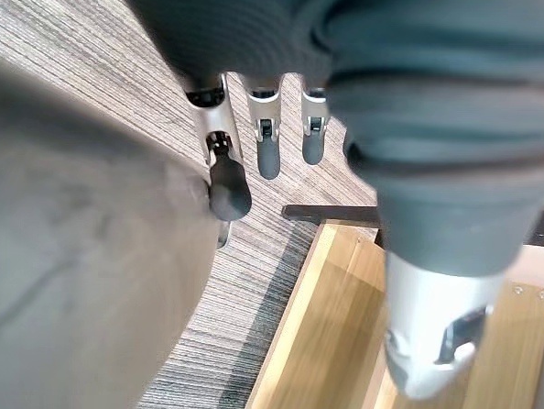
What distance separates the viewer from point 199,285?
0.277 ft

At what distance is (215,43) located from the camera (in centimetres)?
6.4

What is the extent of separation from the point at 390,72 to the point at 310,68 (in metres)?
0.026

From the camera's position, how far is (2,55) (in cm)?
31.8

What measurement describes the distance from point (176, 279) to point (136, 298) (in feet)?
0.047

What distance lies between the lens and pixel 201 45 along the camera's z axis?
66mm

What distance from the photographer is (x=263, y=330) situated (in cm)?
50.7

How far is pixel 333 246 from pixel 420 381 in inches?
15.38

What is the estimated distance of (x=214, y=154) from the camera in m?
0.114

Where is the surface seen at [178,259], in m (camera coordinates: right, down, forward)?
(-0.024, 0.014, 0.071)

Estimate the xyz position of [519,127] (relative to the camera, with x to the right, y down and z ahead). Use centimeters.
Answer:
(3.5, -1.1, 3.8)

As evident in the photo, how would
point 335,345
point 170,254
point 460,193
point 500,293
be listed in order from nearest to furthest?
point 460,193, point 170,254, point 500,293, point 335,345

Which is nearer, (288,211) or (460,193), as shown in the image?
(460,193)

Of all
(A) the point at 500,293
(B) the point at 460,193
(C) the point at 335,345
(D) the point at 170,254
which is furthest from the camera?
(C) the point at 335,345

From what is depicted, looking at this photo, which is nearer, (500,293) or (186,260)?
(186,260)

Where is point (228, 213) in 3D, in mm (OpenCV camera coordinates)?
(-16, 3, 102)

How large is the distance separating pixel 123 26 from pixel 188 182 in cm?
40.8

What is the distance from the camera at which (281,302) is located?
20.75 inches

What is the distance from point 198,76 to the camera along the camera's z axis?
3.19 inches

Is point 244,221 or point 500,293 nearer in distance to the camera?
point 500,293

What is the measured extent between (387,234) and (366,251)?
45.0 cm

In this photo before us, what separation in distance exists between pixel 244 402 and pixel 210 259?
51.7 cm

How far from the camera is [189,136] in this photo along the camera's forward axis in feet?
1.410
